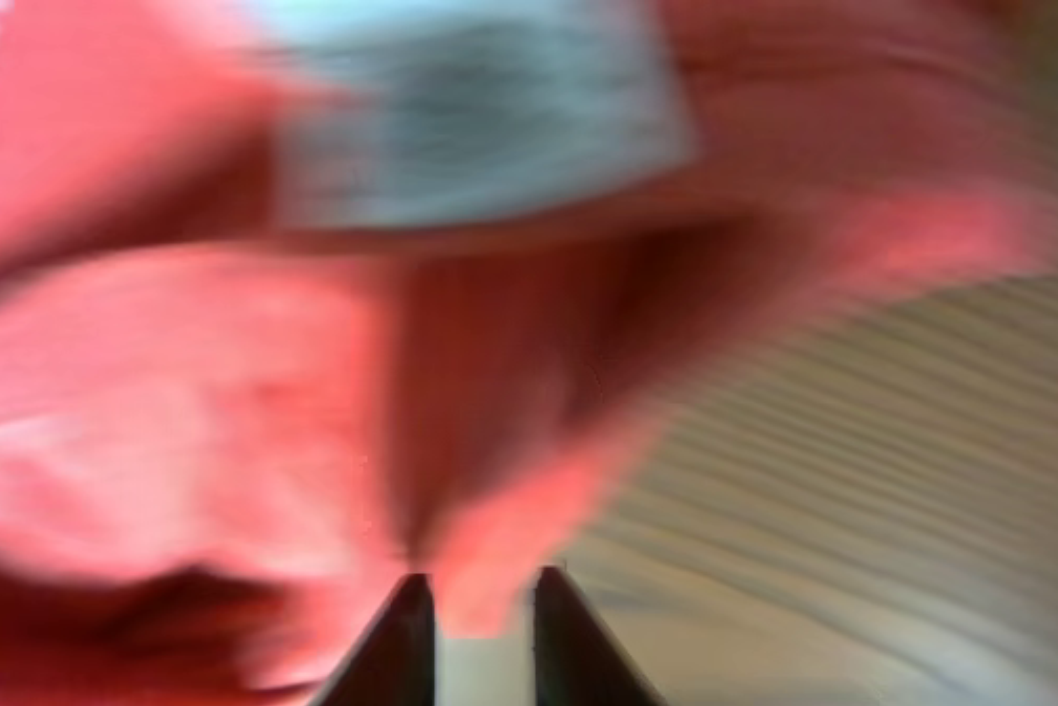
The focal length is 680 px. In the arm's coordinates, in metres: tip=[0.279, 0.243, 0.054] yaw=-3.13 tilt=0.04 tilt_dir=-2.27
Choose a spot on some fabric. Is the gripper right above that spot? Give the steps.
Fabric: at (183, 412)
Spot straight below the gripper: (472, 454)
Error right in the picture ≈ -0.061 m
Error up in the picture ≈ 0.006 m
Picture right, in the arm's axes = (cos(yaw), sin(yaw)) = (cos(-3.13), sin(-3.13)) = (-1.000, -0.012)
Picture up, in the arm's axes = (-sin(yaw), cos(yaw)) = (0.012, -1.000)
Move = error right × picture right + error up × picture up = -0.061 × (-1.000, -0.012) + 0.006 × (0.012, -1.000) = (0.061, -0.005) m
Target = tip + move = (0.279, 0.243) + (0.061, -0.005) = (0.340, 0.238) m
Distance to move = √(0.061² + (-0.005)²) = 0.061 m
Lined up (within 0.02 m)? 0.061 ≥ 0.02, so no
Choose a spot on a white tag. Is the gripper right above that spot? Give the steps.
White tag: at (511, 114)
Spot straight below the gripper: (472, 454)
Error right in the picture ≈ 0.007 m
Error up in the picture ≈ 0.065 m
Picture right, in the arm's axes = (cos(yaw), sin(yaw)) = (cos(-3.13), sin(-3.13)) = (-1.000, -0.012)
Picture up, in the arm's axes = (-sin(yaw), cos(yaw)) = (0.012, -1.000)
Move = error right × picture right + error up × picture up = 0.007 × (-1.000, -0.012) + 0.065 × (0.012, -1.000) = (-0.006, -0.065) m
Target = tip + move = (0.279, 0.243) + (-0.006, -0.065) = (0.273, 0.178) m
Distance to move = √((-0.006)² + (-0.065)²) = 0.065 m
Lined up (within 0.02 m)? 0.065 ≥ 0.02, so no
